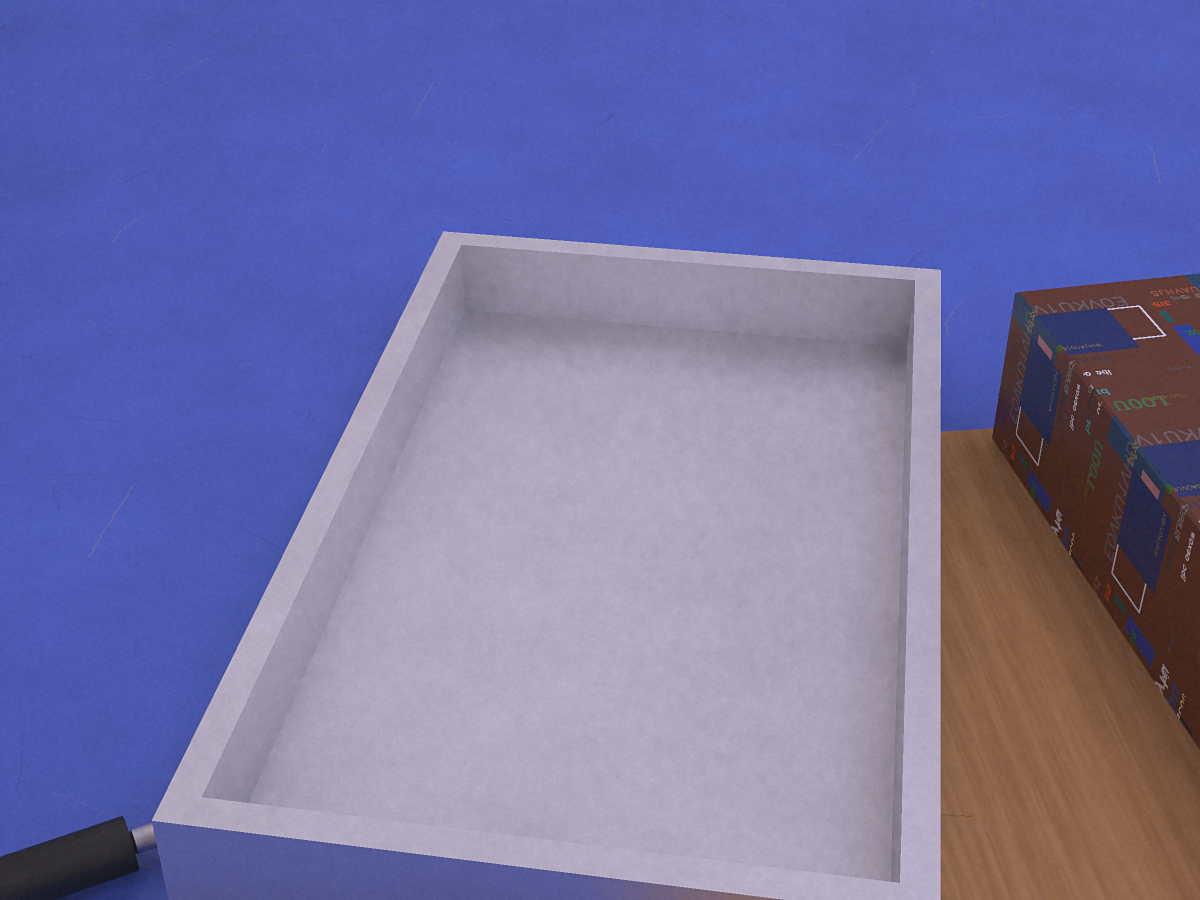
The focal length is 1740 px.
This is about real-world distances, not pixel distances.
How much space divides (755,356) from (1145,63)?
0.999ft

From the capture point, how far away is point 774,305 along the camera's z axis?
1.799 ft

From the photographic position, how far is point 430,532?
47.1cm

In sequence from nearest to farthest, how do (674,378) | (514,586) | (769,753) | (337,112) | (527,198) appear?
(769,753) < (514,586) < (674,378) < (527,198) < (337,112)

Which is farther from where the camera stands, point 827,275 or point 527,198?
point 527,198

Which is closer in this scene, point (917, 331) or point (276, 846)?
point (276, 846)

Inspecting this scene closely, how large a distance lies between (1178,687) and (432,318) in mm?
238

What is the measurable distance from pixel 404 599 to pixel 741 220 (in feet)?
0.783

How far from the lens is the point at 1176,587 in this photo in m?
0.410

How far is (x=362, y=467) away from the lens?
0.460m

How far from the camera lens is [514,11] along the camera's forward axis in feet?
2.603

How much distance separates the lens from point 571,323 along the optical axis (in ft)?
1.840

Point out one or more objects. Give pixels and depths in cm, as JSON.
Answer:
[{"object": "plug", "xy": [74, 861], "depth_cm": 36.8}]

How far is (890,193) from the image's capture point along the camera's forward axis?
2.115ft

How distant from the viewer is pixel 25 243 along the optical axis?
24.13 inches

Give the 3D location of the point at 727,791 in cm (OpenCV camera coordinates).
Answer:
(2.9, 7.7, 39.3)

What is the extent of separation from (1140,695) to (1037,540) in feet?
0.204

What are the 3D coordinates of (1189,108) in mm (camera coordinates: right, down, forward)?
(240, -139, 707)
